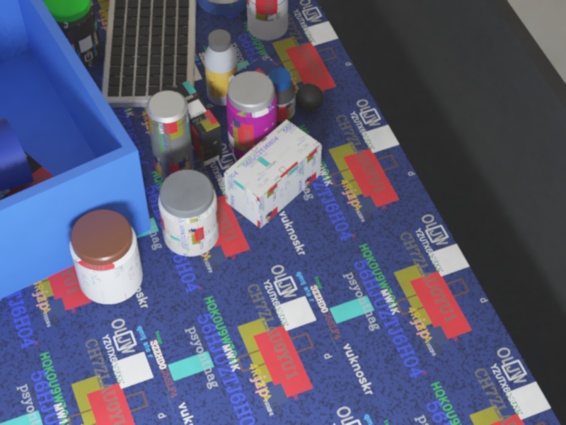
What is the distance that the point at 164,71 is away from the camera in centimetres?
167.5

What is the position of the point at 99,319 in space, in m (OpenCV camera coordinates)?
(-0.229, 0.134, 1.464)

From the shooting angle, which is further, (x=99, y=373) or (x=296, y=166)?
(x=296, y=166)

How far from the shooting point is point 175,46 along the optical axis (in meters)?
1.707

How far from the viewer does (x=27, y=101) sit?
5.451 ft

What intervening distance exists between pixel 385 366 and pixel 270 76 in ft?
1.396

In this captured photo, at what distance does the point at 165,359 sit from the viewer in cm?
143.3

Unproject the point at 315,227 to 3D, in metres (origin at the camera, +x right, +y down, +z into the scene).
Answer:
(0.043, 0.020, 1.543)

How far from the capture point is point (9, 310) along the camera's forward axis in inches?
57.94

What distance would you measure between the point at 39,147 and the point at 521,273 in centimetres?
70.5

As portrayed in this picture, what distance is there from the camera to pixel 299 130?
154.9 cm

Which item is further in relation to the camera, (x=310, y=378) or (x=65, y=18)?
(x=65, y=18)

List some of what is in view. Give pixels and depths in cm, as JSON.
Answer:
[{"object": "box", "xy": [201, 125], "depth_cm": 154.8}, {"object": "jar", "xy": [105, 256], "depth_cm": 139.3}]

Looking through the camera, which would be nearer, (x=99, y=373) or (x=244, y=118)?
(x=99, y=373)

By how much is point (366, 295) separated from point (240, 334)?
0.169m

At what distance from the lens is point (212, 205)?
146.1 cm

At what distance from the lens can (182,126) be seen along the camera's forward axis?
1.495 metres

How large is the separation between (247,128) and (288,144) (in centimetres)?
5.8
